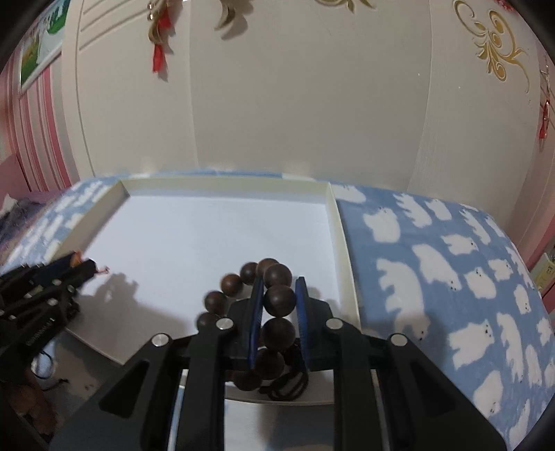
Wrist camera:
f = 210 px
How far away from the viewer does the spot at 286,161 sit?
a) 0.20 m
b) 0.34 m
b)
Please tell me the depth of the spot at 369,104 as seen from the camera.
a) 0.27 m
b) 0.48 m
a)
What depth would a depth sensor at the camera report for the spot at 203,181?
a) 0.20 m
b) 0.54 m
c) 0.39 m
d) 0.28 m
d)
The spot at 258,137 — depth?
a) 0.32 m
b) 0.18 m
a)
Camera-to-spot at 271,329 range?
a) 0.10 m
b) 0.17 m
a)
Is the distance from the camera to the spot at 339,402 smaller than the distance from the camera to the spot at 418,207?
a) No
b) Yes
b)
